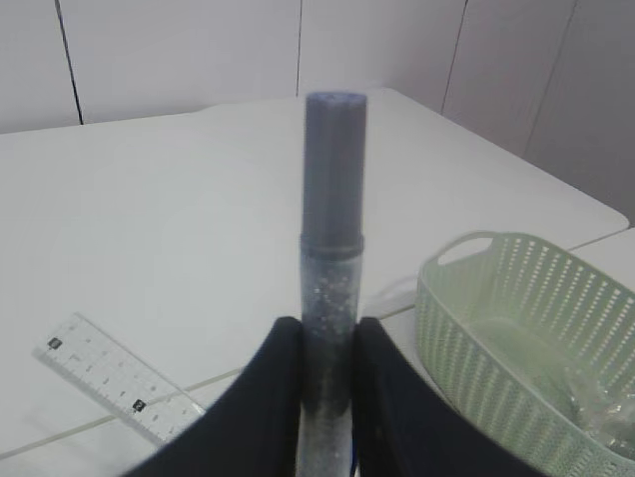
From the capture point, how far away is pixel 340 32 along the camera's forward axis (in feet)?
3.145

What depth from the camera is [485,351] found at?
0.337 meters

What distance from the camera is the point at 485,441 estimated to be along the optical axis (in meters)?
0.072

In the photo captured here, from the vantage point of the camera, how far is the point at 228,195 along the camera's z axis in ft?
2.165

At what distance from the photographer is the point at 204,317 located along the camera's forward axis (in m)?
0.473

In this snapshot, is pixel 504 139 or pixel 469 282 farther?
pixel 504 139

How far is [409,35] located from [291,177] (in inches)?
20.50

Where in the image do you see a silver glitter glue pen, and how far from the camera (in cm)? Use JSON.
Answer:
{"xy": [334, 199], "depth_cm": 9.7}

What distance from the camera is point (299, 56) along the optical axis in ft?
3.110

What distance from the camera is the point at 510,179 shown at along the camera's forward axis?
0.755m

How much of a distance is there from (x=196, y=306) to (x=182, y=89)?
0.539 metres

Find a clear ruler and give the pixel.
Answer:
(109, 377)

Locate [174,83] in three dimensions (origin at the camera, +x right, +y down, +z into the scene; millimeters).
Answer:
(-256, -277, 875)

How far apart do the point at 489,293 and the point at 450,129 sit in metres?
0.494

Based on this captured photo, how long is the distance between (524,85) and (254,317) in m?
1.083

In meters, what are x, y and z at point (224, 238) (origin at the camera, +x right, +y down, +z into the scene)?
(-0.110, 0.000, 0.580)

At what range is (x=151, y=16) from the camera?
79.9 centimetres

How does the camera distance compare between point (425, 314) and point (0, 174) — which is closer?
point (425, 314)
